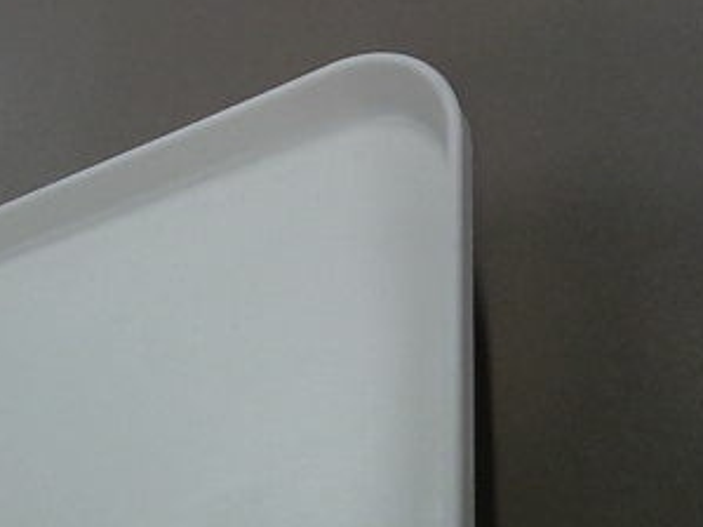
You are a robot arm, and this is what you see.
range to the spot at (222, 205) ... 29 cm
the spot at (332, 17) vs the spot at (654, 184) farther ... the spot at (332, 17)
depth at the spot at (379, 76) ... 27 cm
